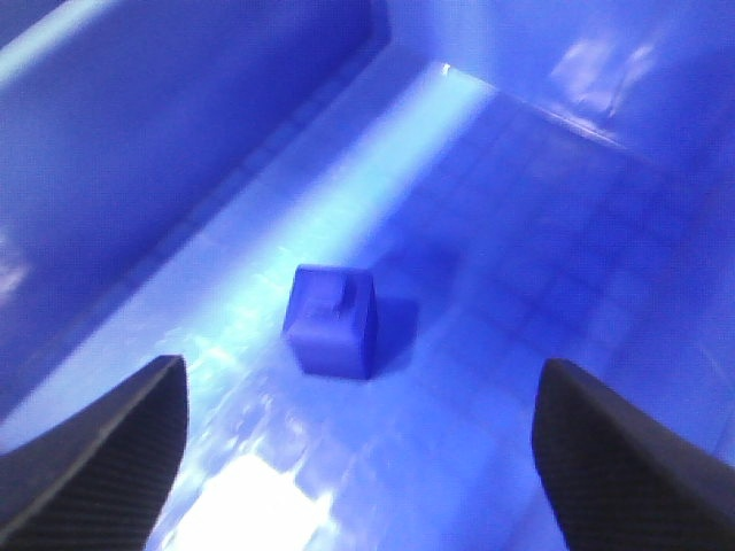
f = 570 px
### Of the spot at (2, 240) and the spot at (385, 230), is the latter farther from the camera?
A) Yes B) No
A)

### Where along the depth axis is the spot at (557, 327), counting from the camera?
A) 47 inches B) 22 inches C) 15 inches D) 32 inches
C)

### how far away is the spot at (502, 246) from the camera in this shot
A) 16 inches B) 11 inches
A)

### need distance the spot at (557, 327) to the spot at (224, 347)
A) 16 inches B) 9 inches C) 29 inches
B)

